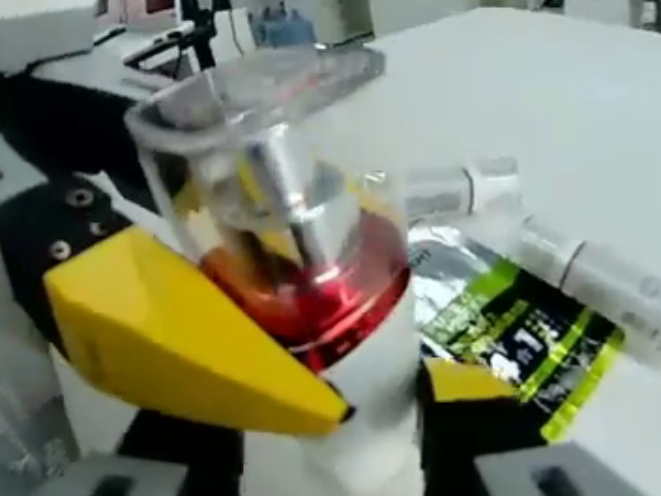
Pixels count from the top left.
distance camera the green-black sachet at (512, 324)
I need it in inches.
7.6 in

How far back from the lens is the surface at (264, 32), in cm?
326.3 cm

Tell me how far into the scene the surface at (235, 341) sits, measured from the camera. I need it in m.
0.057 m

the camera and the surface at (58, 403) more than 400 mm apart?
nope

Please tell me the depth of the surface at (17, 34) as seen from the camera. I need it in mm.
76 mm

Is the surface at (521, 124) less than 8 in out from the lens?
nope

